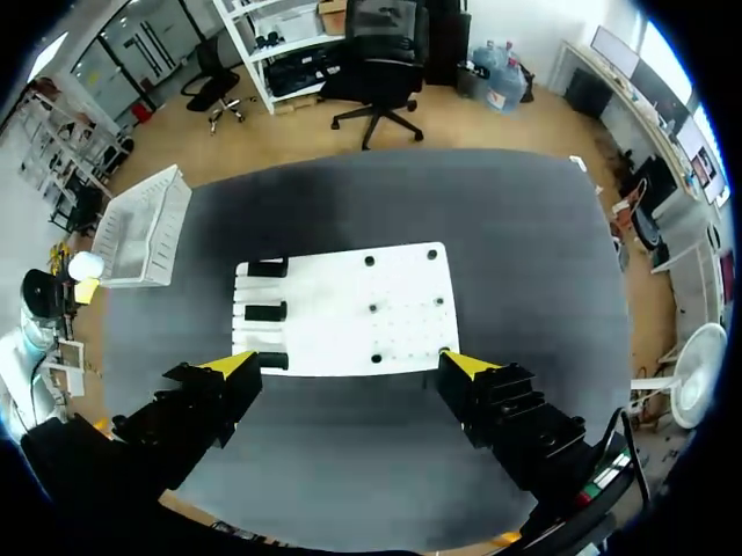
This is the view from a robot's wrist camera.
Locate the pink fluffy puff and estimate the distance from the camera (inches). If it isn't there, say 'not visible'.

not visible

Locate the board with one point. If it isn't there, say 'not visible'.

(x=349, y=306)

